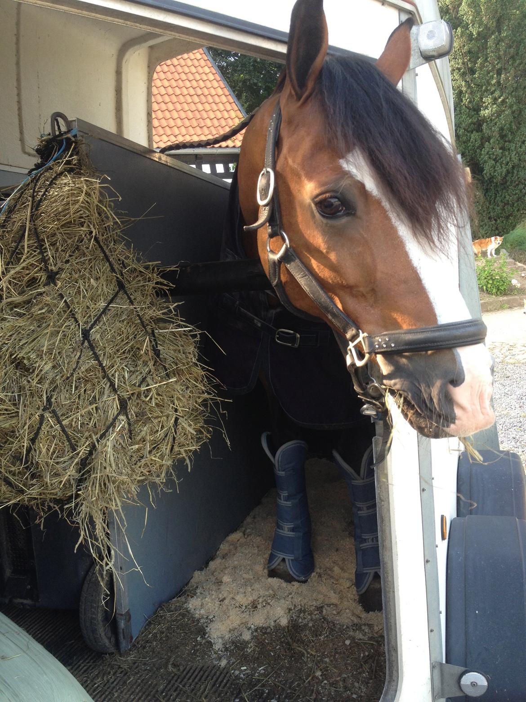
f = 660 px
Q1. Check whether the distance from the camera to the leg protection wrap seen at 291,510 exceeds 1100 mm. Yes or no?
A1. Yes.

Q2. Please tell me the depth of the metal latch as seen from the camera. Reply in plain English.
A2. The metal latch appears at a camera distance of 1222 mm.

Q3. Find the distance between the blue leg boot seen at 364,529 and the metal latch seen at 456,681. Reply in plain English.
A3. The segment joining the blue leg boot seen at 364,529 and the metal latch seen at 456,681 has a length of 411 mm.

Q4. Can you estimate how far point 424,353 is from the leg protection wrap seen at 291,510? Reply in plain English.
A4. A string stretched from the leg protection wrap seen at 291,510 to point 424,353 would measure 788 mm.

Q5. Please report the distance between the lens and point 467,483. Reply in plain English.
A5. From the viewpoint of this photo, point 467,483 is 1732 mm away.

